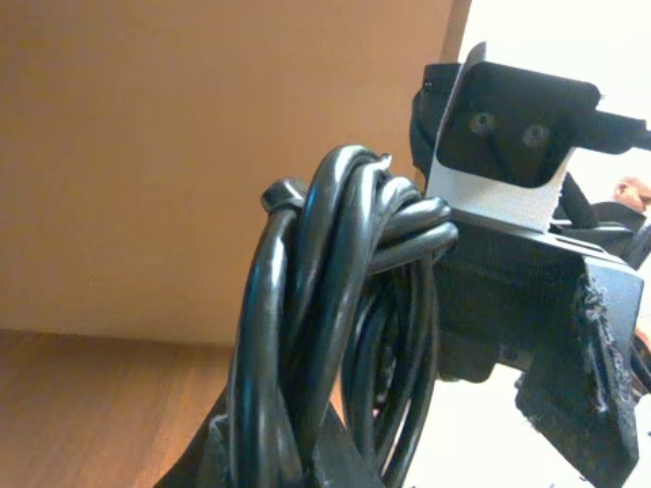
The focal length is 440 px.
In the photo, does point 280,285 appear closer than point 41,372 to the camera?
Yes

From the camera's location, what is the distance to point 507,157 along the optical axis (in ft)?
0.579

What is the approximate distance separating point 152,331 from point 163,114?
442 millimetres

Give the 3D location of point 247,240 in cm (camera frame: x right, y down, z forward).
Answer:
(-15.4, -0.7, 85.2)

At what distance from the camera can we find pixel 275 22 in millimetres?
732

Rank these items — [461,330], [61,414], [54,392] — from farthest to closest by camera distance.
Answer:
[54,392] → [61,414] → [461,330]

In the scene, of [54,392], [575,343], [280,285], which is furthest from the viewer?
[54,392]

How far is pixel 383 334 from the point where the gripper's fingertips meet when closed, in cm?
4.4

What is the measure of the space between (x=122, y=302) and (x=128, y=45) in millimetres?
490

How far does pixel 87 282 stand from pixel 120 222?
0.487ft

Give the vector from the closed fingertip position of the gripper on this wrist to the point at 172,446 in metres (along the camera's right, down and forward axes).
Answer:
(-0.218, 0.270, 0.542)

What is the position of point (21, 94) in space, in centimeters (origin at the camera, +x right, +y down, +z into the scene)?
(-53.8, -26.6, 72.6)

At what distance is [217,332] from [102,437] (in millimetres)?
319

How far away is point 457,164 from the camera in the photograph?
18.4 cm

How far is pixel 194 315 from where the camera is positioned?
0.892 meters

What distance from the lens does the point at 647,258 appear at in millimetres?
297

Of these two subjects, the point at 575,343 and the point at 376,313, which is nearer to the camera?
the point at 376,313

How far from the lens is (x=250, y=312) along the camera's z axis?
7.0 cm

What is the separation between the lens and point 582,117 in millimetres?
160

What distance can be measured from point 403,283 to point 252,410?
7.5 cm

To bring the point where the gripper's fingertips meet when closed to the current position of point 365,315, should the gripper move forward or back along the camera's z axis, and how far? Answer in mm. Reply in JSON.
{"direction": "forward", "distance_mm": 35}

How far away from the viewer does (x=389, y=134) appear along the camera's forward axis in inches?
31.91

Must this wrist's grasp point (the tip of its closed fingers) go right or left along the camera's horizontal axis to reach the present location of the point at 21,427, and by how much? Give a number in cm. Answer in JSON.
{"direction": "left", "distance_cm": 44.9}

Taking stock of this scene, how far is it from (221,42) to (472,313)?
2.297ft

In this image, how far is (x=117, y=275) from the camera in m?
0.846

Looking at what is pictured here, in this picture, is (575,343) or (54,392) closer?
(575,343)

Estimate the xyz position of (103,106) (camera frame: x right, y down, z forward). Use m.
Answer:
(-0.394, -0.245, 0.746)
